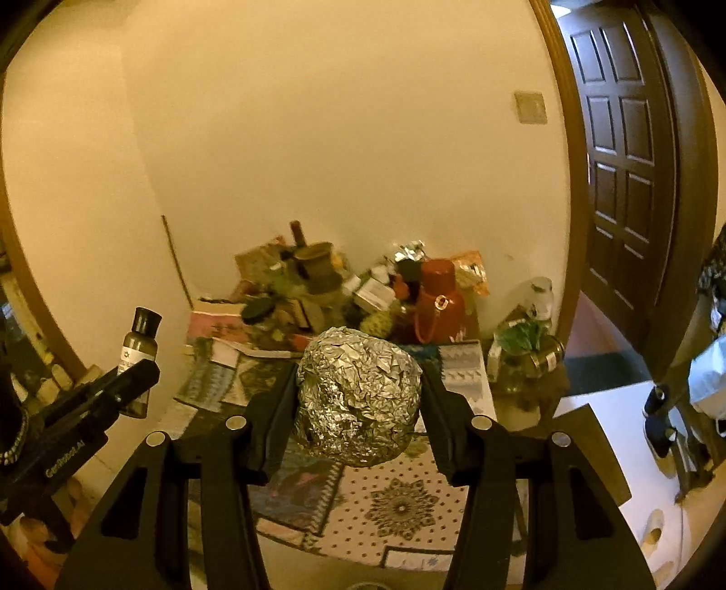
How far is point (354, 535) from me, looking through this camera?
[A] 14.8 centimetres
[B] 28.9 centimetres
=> [B]
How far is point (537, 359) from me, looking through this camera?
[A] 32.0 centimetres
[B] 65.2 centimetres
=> [B]
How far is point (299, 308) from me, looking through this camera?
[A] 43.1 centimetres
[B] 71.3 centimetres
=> [B]
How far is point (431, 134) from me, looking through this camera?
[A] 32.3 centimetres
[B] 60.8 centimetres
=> [B]
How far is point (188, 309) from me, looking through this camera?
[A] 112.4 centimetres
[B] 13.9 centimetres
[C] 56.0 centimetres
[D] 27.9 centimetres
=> [A]
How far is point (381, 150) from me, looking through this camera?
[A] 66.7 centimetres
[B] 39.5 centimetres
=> [A]
